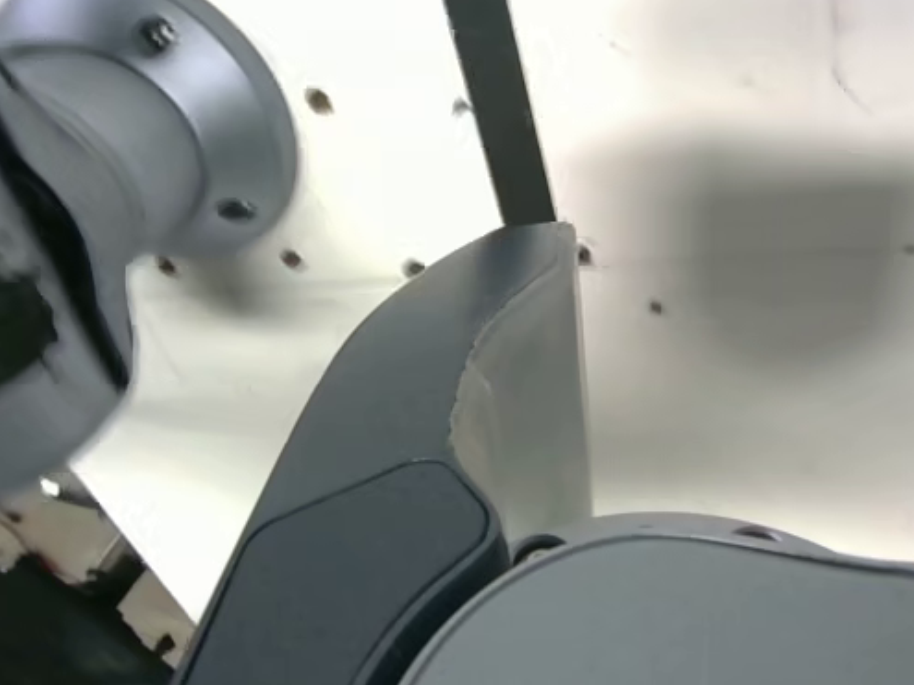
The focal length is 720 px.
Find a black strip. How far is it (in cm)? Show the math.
Position in the image: (479, 39)
Endpoints: (455, 42), (512, 28)
Apparent size = √((512 - 455)² + (42 - 28)²) = 59 px
Real size ≈ 1.9 cm
Distance from the camera = focal length × real size / apparent size = 720 × 1.9 / 59 = 23.2 cm
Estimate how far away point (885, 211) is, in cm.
23.2
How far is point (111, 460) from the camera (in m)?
0.382
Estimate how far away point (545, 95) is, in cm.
22.8
